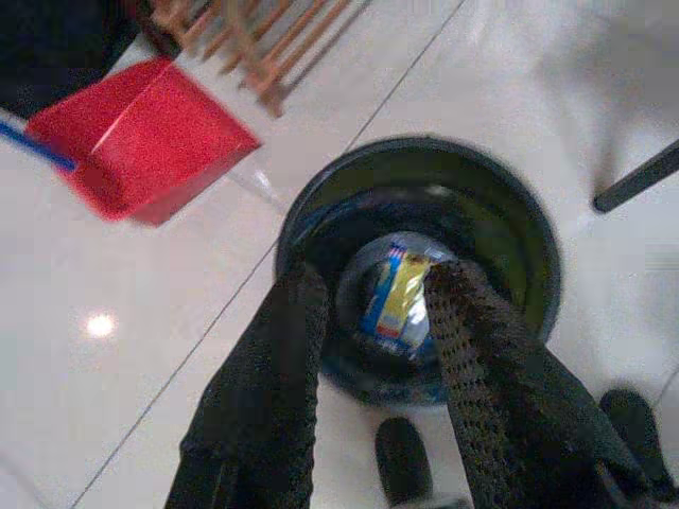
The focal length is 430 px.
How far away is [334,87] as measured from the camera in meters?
0.760

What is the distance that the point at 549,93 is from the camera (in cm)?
72.4

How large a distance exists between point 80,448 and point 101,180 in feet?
1.429

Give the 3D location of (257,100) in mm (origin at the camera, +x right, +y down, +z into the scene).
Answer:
(-152, -272, 767)

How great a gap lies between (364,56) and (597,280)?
53.1 centimetres

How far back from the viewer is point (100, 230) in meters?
0.755

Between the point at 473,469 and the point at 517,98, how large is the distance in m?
0.768

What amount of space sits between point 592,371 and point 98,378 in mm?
749

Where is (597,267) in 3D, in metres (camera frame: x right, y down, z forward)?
(0.379, 0.021, 0.640)

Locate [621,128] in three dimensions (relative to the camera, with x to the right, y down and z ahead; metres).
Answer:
(0.446, -0.200, 0.689)

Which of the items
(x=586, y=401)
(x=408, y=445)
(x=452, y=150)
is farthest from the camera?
(x=408, y=445)

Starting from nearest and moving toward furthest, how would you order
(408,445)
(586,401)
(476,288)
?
(586,401) < (476,288) < (408,445)

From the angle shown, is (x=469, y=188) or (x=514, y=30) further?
(x=514, y=30)

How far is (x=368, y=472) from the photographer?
61.3 centimetres

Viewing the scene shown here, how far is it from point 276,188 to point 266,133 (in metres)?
0.108

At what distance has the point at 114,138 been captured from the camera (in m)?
0.789

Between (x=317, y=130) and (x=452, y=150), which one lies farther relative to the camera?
(x=317, y=130)

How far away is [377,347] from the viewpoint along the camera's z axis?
2.026 feet

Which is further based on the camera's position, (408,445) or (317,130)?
(317,130)

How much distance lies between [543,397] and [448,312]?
0.030 m

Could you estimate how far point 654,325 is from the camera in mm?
612

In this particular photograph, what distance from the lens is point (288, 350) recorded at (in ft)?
0.233

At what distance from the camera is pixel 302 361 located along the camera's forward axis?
7.1cm
